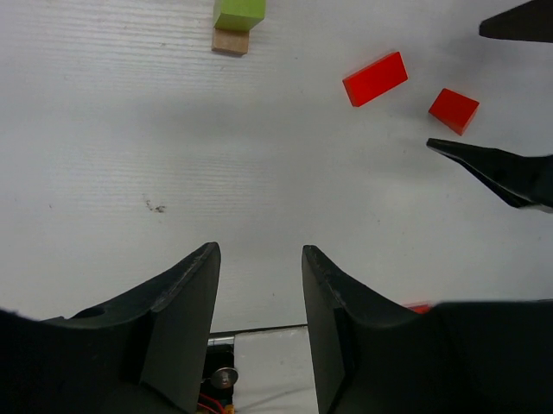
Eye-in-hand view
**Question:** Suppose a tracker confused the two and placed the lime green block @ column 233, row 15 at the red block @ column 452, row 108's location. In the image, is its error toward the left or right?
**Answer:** right

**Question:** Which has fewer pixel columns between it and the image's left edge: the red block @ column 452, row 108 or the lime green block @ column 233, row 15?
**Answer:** the lime green block

